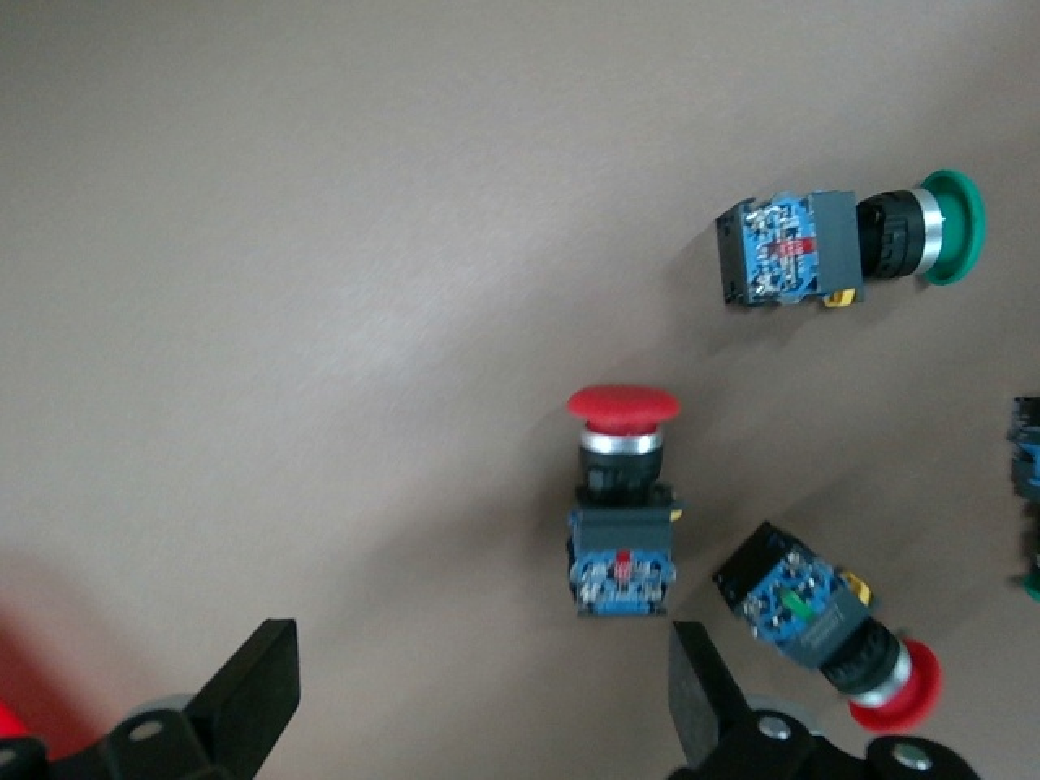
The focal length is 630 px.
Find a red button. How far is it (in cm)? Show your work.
Pixel: (619, 410)
Edge pixels: (569, 410), (678, 410)
Span in the image = 678 − 569 = 109 px
Physical span ≈ 3.6 cm
Distance = focal length × physical span ÷ span in the image = 630 × 3.6 ÷ 109 = 20.8 cm
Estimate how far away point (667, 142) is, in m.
0.227
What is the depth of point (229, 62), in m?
0.222
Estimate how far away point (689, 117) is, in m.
0.226
